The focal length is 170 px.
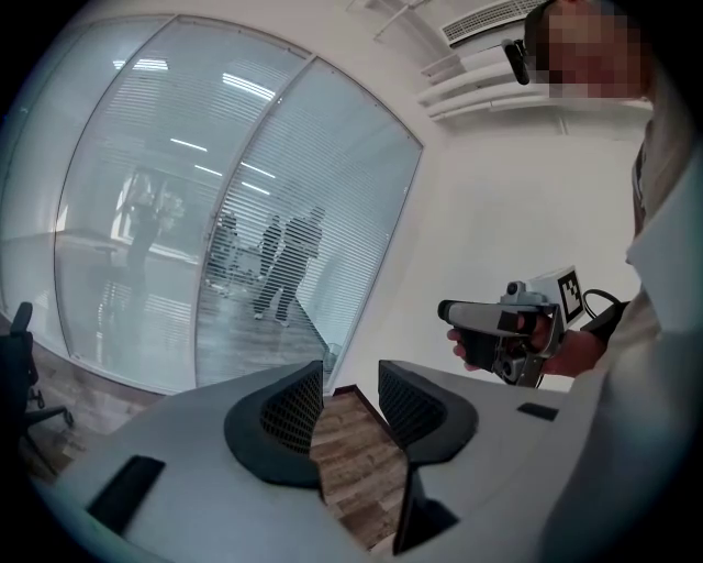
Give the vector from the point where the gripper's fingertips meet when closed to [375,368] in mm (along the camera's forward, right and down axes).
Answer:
(1293, 206, 745)

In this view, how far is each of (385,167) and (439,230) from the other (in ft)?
2.167

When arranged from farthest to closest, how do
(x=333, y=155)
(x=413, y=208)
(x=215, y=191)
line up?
(x=413, y=208)
(x=333, y=155)
(x=215, y=191)

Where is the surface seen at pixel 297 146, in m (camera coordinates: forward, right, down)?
(0.751, -0.303, -0.750)

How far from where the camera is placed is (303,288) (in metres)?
1.014

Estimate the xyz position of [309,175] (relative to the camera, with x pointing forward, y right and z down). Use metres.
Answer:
(0.838, -0.241, -0.605)

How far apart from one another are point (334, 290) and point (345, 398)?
110.7cm

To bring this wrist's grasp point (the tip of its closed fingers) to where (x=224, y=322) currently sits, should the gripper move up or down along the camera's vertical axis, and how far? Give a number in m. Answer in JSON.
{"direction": "down", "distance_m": 0.185}

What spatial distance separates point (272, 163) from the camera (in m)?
0.723

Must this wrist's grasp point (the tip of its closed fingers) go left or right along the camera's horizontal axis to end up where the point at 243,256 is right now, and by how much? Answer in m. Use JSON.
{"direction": "left", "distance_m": 0.583}

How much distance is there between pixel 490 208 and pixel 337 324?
4.756 feet

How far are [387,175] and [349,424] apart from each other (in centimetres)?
197.8

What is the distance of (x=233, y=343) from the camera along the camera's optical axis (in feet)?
2.805

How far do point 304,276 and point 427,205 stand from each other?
1227 millimetres

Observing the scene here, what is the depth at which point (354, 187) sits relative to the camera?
0.991 m

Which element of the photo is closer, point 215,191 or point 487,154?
point 215,191

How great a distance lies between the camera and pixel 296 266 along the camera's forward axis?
3.126ft

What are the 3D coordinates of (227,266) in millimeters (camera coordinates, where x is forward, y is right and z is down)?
(756, -651, -78)

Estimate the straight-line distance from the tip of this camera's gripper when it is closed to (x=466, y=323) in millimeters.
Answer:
124

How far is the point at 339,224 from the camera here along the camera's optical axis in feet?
3.342

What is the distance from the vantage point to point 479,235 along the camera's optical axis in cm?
100.1

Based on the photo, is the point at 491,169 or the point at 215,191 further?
the point at 491,169

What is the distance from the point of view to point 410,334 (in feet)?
4.099

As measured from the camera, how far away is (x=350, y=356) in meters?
1.373

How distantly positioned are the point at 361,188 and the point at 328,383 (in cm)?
161.2

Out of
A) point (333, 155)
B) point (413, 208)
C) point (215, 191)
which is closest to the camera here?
point (215, 191)

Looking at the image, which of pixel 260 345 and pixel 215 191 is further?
pixel 260 345
